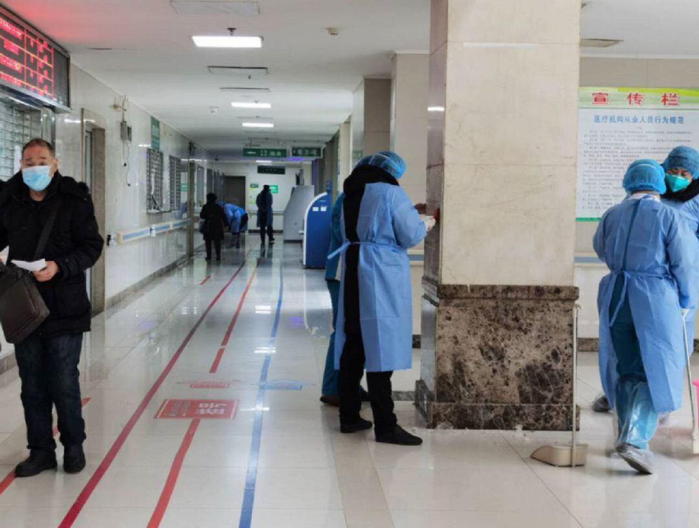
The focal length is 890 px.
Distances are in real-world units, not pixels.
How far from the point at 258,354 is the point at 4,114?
2585 mm

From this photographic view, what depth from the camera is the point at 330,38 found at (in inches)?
285

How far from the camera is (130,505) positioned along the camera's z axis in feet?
11.8

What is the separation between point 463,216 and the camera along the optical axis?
4781 millimetres

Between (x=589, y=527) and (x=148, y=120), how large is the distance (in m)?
10.8

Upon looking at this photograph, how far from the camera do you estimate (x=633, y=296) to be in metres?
4.32

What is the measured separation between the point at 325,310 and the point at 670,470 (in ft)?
19.9

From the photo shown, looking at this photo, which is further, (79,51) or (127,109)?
(127,109)

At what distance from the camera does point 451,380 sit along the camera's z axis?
4.82 meters

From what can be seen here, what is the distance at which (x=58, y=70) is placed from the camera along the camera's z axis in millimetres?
7641

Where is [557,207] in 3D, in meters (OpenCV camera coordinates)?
(1.12, -0.30, 4.80)

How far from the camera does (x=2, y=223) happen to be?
4004mm

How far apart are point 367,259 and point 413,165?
3.35 m

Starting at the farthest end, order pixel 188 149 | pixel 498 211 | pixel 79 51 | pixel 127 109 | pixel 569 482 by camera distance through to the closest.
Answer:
pixel 188 149, pixel 127 109, pixel 79 51, pixel 498 211, pixel 569 482

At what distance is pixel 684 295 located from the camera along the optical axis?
14.4 feet

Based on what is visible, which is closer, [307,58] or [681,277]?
[681,277]

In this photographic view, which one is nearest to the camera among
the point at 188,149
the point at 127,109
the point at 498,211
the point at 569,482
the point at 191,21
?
the point at 569,482

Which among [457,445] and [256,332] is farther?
[256,332]

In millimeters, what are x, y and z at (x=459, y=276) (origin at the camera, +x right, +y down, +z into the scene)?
(591, 68, 4820)

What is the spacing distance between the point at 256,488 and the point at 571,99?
260 cm

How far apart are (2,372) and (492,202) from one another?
3.53 meters

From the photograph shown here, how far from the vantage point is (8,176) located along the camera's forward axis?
20.9 ft

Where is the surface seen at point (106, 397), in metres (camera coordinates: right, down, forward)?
(-1.49, 0.82, 5.50)
